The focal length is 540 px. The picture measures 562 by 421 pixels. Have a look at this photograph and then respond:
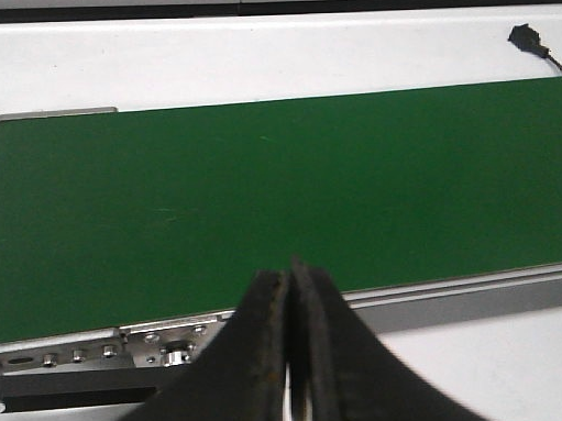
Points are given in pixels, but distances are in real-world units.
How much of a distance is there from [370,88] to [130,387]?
12.82 inches

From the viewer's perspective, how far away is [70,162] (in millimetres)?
334

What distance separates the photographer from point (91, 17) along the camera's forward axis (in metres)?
0.507

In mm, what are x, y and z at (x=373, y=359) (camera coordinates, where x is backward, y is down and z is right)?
(-79, 21, 13)

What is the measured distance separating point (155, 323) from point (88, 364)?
4.1cm

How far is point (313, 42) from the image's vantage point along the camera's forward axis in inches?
20.19

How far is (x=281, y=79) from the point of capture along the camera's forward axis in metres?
0.482

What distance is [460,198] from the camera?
339mm

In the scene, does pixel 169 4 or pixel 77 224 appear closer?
pixel 77 224

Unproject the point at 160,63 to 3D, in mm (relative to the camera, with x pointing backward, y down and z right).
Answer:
(-481, -133, -109)

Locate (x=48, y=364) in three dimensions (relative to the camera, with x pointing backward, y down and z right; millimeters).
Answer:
(-277, 76, -116)

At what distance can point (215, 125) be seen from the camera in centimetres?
35.8

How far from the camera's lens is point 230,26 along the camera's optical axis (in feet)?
1.690

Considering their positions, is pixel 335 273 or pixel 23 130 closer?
pixel 335 273

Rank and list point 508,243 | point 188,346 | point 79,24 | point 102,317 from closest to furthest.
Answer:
point 102,317
point 188,346
point 508,243
point 79,24

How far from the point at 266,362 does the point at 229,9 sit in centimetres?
50.0

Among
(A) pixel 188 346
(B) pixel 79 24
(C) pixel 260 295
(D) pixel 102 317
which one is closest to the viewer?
(C) pixel 260 295

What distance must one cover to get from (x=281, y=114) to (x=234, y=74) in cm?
13.4

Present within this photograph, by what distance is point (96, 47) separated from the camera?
48.5cm

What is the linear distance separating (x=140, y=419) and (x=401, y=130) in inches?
12.94

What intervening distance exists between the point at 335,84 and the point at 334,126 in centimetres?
13.4

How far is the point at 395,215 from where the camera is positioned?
32.9 cm

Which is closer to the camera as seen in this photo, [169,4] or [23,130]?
[23,130]
